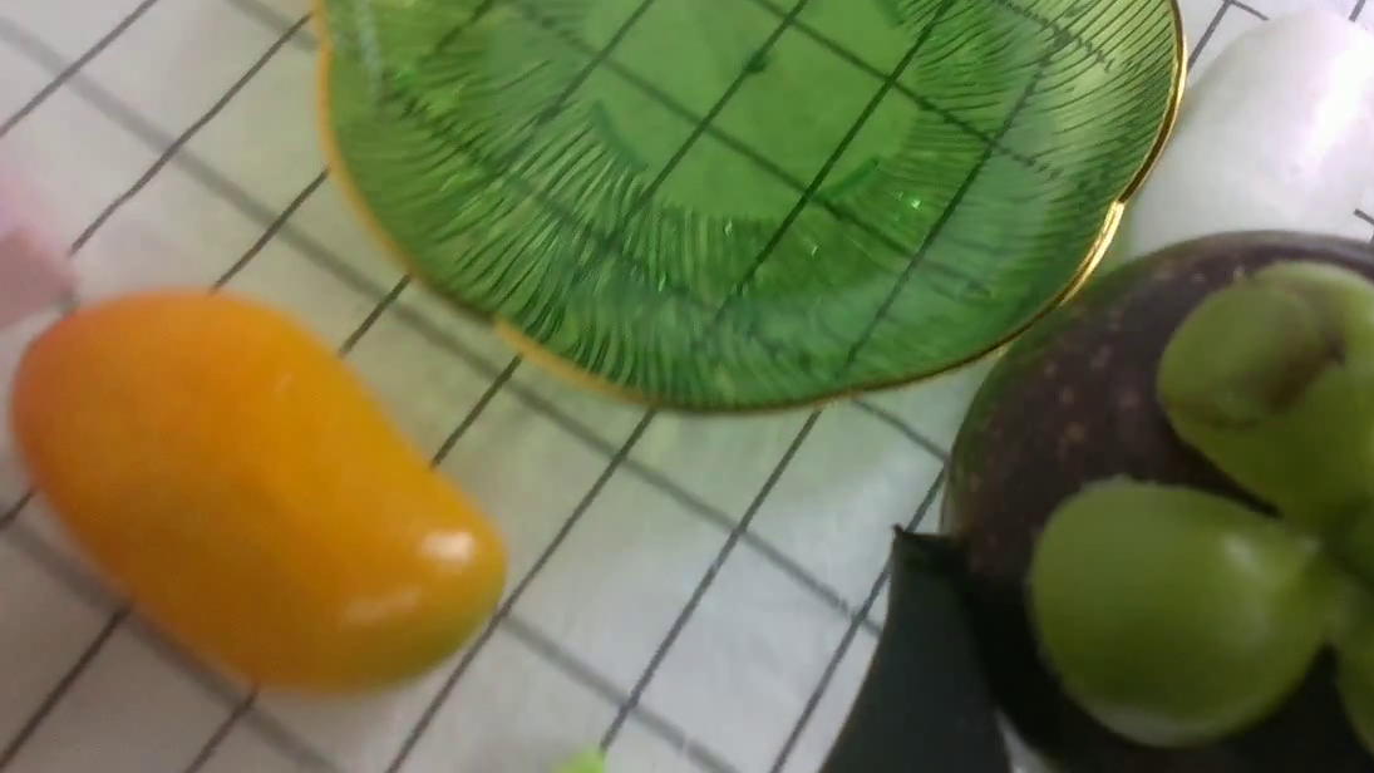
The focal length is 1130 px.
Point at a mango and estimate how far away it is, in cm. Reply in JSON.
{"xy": [237, 485], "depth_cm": 26.1}
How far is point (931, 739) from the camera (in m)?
0.083
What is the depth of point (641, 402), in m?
0.290
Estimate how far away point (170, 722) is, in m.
0.285
